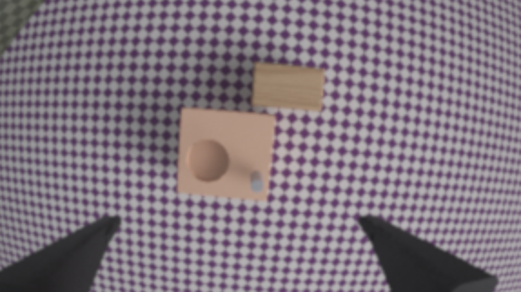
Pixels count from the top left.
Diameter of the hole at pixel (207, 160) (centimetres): 3
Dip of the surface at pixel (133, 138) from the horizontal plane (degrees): 0
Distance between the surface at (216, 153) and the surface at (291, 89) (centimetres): 7
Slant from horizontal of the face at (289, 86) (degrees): 0
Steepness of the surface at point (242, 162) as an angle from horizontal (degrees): 1
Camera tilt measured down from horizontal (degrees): 83
